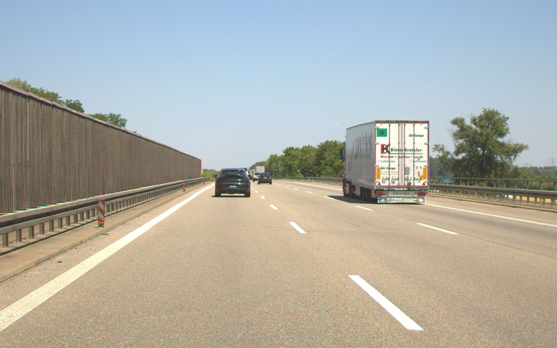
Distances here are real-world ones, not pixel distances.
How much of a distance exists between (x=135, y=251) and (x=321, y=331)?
1077 cm

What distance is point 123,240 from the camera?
2521 centimetres

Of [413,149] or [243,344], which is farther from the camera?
[413,149]

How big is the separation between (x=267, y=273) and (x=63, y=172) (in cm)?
1742

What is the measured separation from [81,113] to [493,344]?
28.7m

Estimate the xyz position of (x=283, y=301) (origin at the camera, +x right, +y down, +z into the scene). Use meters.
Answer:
(0.06, 1.48, 13.87)

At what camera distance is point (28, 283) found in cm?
1569

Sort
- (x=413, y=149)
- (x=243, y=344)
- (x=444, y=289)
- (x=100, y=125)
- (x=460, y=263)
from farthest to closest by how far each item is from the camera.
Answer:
(x=413, y=149)
(x=100, y=125)
(x=460, y=263)
(x=444, y=289)
(x=243, y=344)

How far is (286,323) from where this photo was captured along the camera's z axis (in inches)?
466

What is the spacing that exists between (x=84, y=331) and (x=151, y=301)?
8.53 ft

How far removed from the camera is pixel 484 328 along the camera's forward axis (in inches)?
457

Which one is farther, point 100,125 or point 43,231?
point 100,125

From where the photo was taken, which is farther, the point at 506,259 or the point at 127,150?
the point at 127,150

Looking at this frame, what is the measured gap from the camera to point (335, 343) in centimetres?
1053

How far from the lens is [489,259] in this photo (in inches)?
820

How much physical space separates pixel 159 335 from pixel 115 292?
151 inches

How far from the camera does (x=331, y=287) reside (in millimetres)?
15423

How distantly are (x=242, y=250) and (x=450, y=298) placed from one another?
849 centimetres

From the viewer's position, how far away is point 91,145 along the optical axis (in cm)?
3990

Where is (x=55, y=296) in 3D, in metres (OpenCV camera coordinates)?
(-2.64, 1.45, 14.07)

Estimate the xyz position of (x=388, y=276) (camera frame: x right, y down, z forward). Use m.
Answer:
(1.60, 1.47, 17.18)

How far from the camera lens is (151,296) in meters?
14.3

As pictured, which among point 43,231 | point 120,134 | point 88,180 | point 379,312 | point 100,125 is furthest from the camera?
point 120,134
